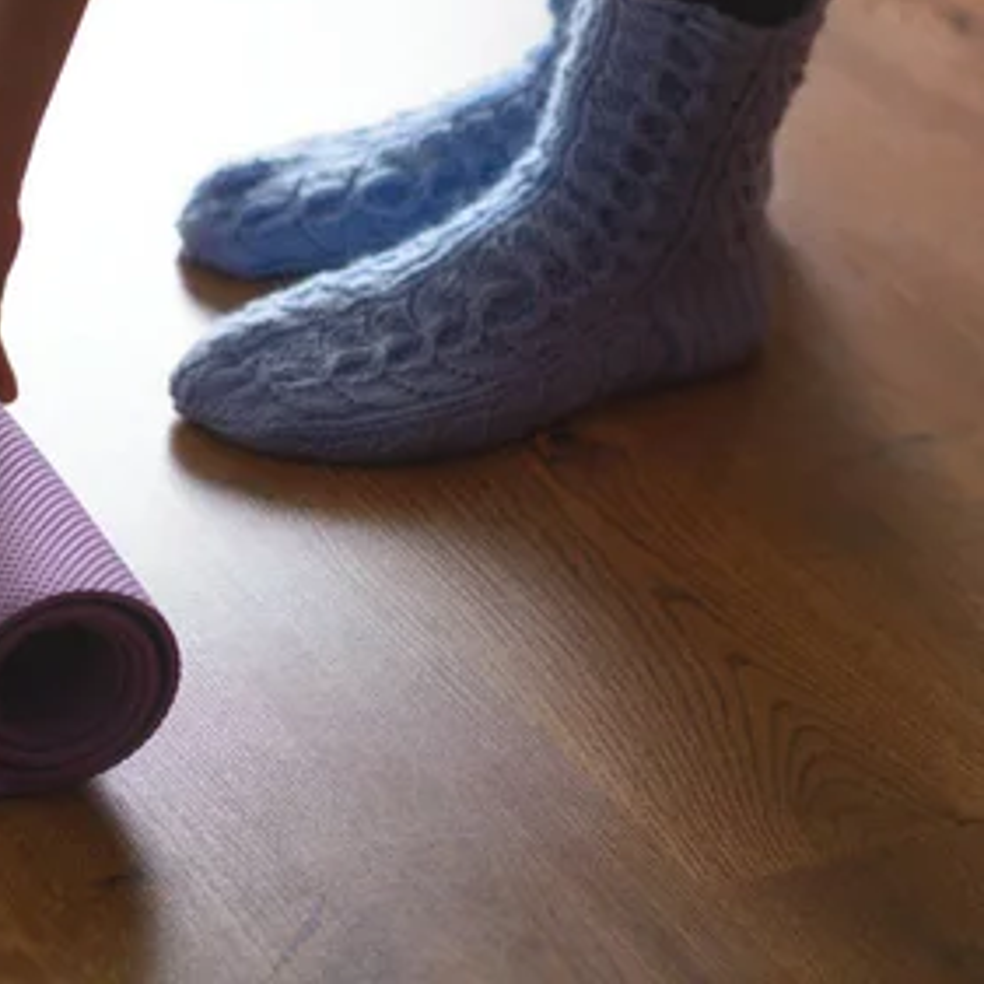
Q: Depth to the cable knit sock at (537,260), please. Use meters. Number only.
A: 1.82
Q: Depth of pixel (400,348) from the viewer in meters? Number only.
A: 1.80
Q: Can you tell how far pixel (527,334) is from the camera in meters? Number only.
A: 1.81
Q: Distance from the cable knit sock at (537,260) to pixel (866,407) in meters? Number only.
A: 0.15
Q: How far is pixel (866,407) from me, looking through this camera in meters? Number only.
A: 1.85
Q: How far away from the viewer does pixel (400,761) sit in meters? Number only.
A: 1.63
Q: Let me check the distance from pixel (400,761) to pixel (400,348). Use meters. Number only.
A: 0.22
